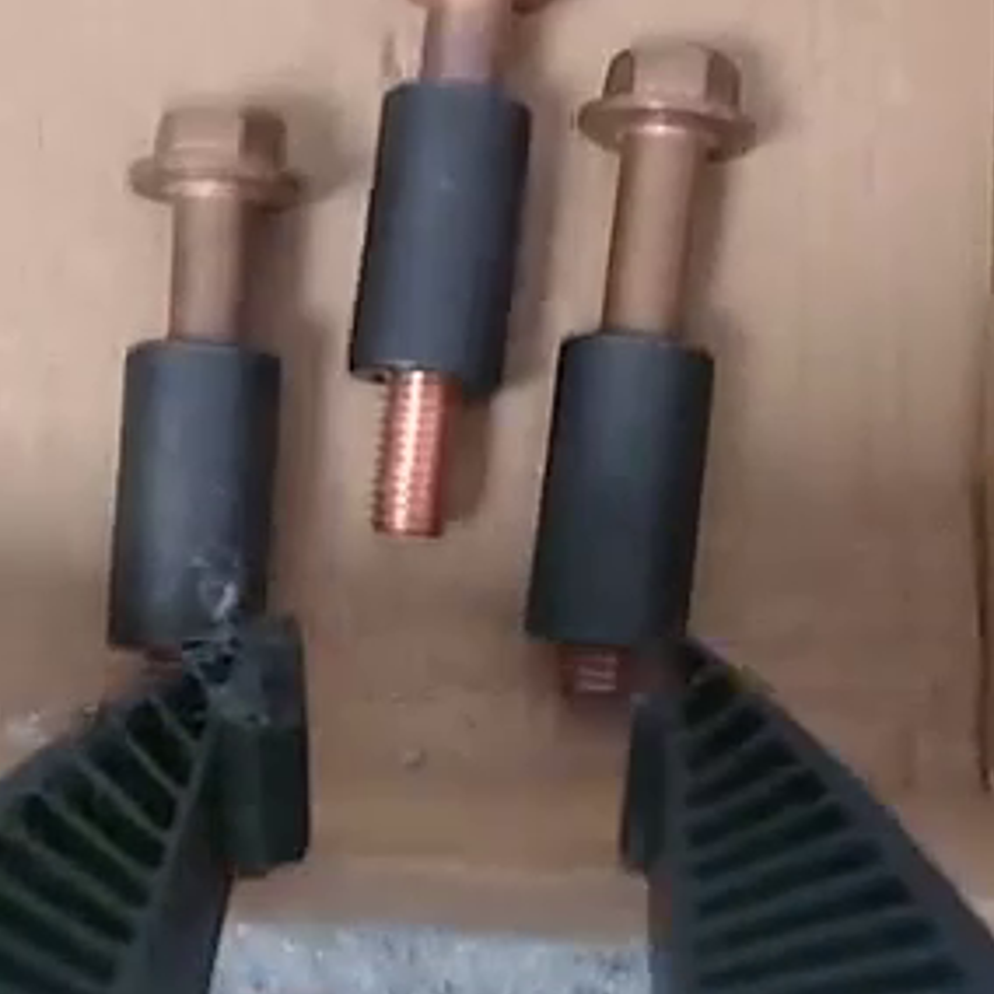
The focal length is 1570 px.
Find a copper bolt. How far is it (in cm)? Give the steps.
Pixel: (215, 166)
Edge pixels: (196, 107), (244, 297)
Span in pixels = √((244 - 196)² + (297 - 107)²) = 196 px
True span ≈ 2.3 cm
Distance from the camera = focal length · true span / span in pixels = 1570 · 2.3 / 196 = 18.4 cm
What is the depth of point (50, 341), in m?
0.195
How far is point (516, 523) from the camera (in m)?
0.191
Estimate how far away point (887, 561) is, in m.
0.189
